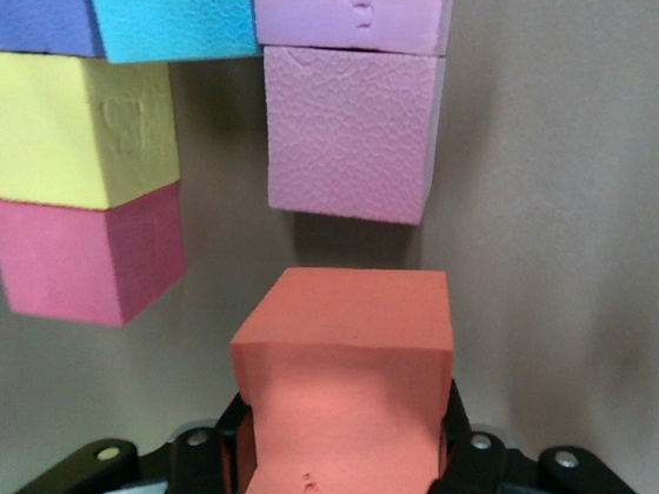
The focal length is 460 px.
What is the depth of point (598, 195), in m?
0.214
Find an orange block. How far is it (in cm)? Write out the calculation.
Position in the image: (344, 351)
Endpoints: (240, 389), (447, 395)
Span in the image = sqrt((447 - 240)**2 + (395 - 389)**2) = 207 px
Real span ~ 6.0 cm
Distance = focal length * real span / span in the image = 460 * 6.0 / 207 = 13.3 cm
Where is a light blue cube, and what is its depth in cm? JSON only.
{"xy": [168, 7], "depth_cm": 15.6}
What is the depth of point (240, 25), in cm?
15.4
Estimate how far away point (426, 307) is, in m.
0.146
